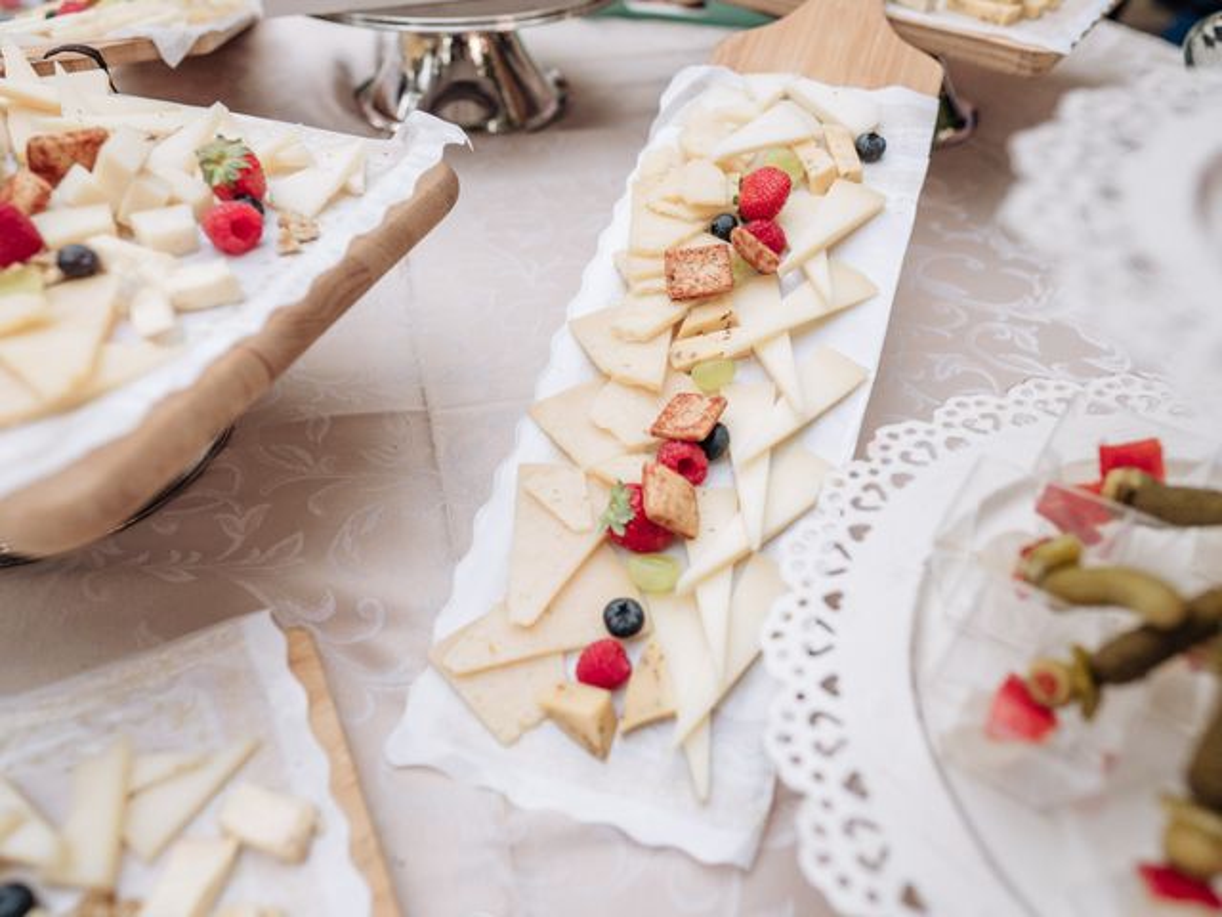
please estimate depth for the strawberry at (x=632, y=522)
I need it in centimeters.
About 59 centimeters
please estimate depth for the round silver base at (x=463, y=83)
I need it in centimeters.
About 95 centimeters
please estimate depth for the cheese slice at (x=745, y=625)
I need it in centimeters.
About 57 centimeters
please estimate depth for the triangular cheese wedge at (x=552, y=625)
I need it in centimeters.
About 58 centimeters
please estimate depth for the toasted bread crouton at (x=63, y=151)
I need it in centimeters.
About 64 centimeters
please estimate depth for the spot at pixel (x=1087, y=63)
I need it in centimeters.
About 100 centimeters
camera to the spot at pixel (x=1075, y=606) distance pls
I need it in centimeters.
About 48 centimeters
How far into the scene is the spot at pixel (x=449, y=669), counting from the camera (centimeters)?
About 57 centimeters
